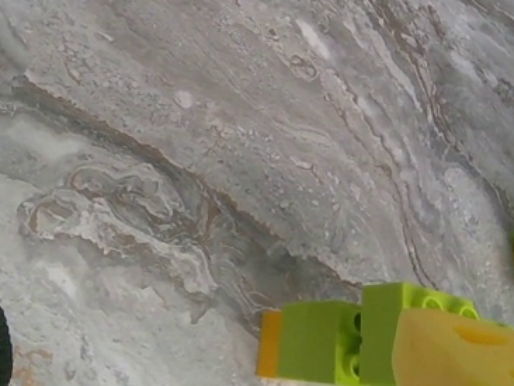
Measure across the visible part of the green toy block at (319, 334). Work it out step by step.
True size: about 3.1 cm
Opposite edges: (319, 302), (319, 382)
Size in pixels = 382 - 302 = 80 px
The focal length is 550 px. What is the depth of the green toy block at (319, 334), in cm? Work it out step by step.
Distance = focal length * true size / size in pixels = 550 * 3.1 / 80 = 21.3 cm
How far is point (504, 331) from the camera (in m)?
0.08
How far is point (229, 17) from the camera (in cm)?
33.8
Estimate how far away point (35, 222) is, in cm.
24.7
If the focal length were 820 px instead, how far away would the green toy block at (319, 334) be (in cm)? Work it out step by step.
Distance = focal length * true size / size in pixels = 820 * 3.1 / 80 = 31.8 cm
